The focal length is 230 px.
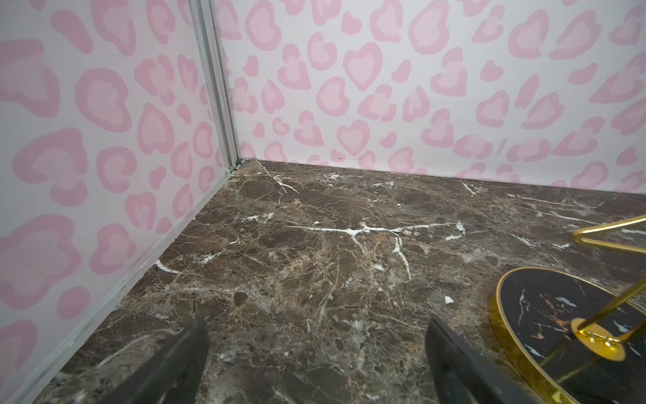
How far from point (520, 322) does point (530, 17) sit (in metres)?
0.441

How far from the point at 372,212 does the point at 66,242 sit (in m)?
0.405

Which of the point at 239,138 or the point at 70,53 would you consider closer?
the point at 70,53

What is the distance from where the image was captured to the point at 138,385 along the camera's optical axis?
2.46 inches

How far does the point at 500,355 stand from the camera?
21.5 cm

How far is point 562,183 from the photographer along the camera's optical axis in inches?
19.14

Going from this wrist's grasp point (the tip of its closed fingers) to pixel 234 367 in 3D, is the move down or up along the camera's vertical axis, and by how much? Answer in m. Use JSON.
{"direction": "down", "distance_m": 0.090}

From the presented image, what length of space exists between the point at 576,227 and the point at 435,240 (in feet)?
0.792

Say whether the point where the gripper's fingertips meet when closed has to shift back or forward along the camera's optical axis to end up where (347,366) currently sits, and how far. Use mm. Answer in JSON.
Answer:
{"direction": "forward", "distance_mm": 113}

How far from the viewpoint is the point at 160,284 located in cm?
27.1

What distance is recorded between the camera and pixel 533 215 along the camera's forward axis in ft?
1.250

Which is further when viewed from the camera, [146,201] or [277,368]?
[146,201]

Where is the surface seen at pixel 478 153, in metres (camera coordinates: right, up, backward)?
(0.352, 0.097, -0.484)

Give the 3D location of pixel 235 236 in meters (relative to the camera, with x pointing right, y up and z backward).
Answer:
(-0.117, -0.048, -0.336)

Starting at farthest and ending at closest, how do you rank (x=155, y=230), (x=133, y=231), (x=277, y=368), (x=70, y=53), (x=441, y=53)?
(x=441, y=53), (x=155, y=230), (x=133, y=231), (x=70, y=53), (x=277, y=368)

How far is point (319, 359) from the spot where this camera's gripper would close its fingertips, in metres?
0.146

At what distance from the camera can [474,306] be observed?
0.252 meters

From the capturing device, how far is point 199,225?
0.355 m

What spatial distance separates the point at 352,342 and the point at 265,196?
0.893 feet

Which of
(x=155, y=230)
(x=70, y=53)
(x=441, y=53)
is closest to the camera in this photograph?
(x=70, y=53)

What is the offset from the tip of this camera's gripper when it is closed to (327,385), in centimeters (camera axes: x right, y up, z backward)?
(1.2, -9.8, -10.2)

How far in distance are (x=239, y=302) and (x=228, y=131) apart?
39.0cm

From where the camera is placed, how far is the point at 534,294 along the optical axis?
24.2cm

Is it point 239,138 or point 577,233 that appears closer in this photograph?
point 577,233

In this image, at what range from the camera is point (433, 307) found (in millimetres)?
251

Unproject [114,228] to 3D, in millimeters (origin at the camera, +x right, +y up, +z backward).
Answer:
(-276, -34, -311)

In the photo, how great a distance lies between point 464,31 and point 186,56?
49.0 cm
